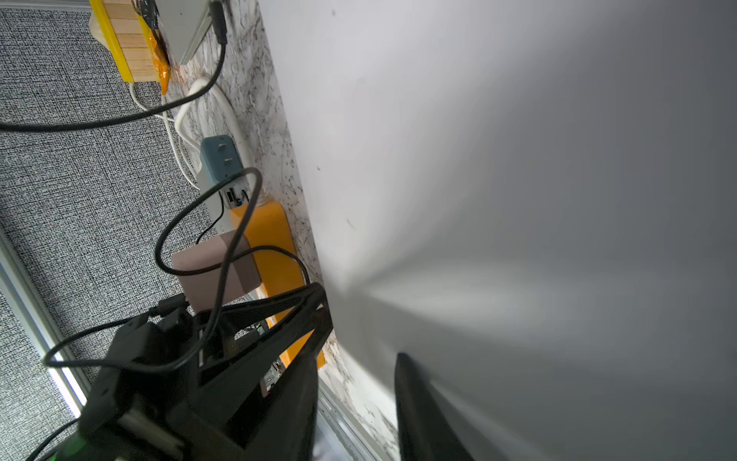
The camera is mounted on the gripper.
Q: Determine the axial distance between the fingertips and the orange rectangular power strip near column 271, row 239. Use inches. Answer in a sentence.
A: Along where the gripper points, the separation between its tips and the orange rectangular power strip near column 271, row 239 is 4 in.
